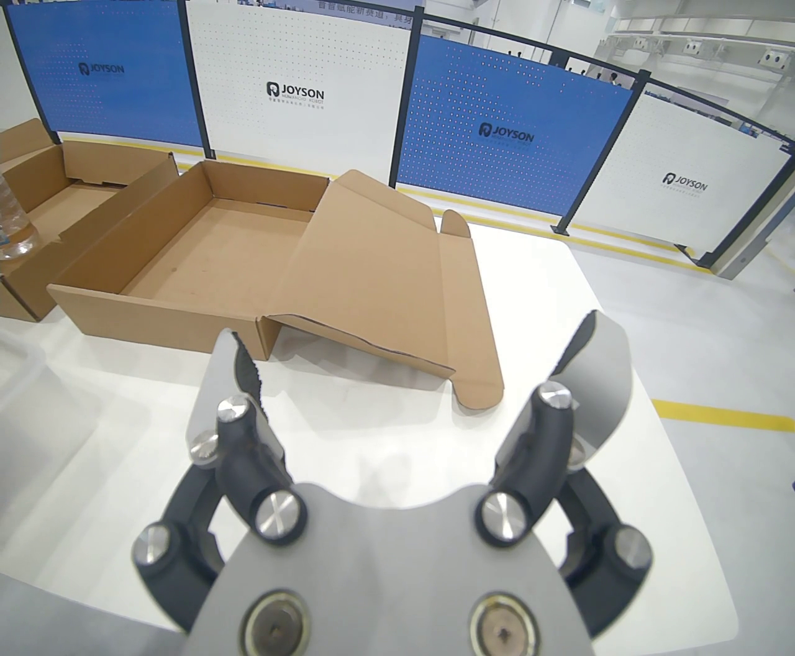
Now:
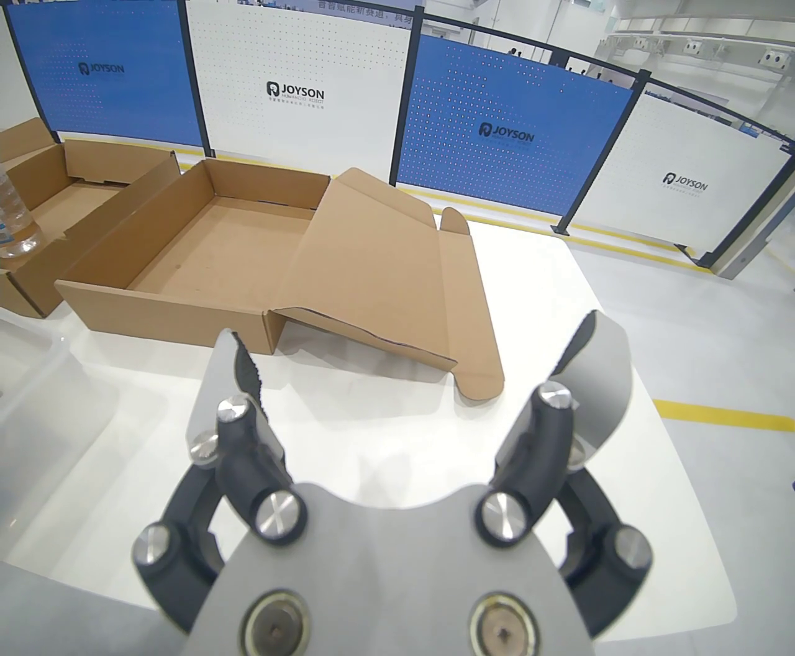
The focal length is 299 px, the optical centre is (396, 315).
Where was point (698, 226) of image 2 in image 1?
[698, 226]
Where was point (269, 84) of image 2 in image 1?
[269, 85]
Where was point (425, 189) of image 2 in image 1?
[425, 190]
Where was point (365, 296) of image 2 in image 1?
[364, 298]
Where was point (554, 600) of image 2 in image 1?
on the gripper
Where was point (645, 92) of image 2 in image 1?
[644, 92]
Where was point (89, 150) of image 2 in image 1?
[87, 151]
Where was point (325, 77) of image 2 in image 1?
[325, 78]
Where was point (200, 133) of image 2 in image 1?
[200, 133]
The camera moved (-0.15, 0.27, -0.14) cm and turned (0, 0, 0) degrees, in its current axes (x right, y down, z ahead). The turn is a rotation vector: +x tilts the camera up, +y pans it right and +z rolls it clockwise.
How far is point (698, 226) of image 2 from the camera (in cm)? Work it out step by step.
Match in image 1: (698, 226)
Lens distortion: too large to triangulate
Estimated depth ≈ 224.4 cm
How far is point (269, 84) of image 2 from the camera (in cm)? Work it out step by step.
Match in image 1: (269, 85)
Lens distortion: too large to triangulate
Estimated depth ≈ 196.6 cm
